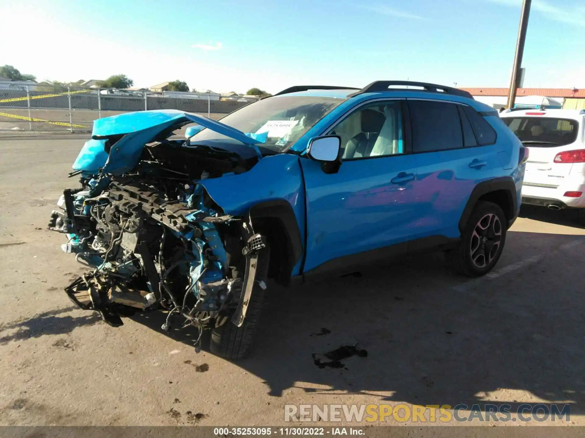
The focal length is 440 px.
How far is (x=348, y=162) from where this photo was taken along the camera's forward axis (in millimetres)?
3562

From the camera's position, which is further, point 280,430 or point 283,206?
point 283,206

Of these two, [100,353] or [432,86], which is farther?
[432,86]

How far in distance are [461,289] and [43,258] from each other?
4620 millimetres

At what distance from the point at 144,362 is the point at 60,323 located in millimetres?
980

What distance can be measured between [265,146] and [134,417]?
2.15 m

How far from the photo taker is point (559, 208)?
727 centimetres

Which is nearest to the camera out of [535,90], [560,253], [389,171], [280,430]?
[280,430]

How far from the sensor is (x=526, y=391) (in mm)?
3035

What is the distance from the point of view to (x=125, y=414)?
2.63 meters

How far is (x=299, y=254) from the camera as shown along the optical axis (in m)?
3.24

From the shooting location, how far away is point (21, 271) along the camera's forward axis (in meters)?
4.52

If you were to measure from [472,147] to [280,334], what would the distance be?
2.83 meters

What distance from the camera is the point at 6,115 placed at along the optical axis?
18.7 meters

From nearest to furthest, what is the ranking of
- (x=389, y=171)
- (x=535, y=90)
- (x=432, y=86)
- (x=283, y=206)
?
(x=283, y=206), (x=389, y=171), (x=432, y=86), (x=535, y=90)

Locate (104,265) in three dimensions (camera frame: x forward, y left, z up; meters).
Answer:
(3.31, 1.42, -0.35)

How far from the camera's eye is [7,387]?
2803 mm

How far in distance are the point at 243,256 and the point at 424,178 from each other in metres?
2.03

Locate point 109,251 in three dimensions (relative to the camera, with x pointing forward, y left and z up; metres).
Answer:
(3.21, 1.35, -0.24)

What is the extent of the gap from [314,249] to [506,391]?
167 cm

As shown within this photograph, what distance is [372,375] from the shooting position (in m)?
3.13

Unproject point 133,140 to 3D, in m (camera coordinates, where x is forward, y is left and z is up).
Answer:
(3.19, 1.16, 0.57)

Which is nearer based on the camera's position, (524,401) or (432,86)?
(524,401)
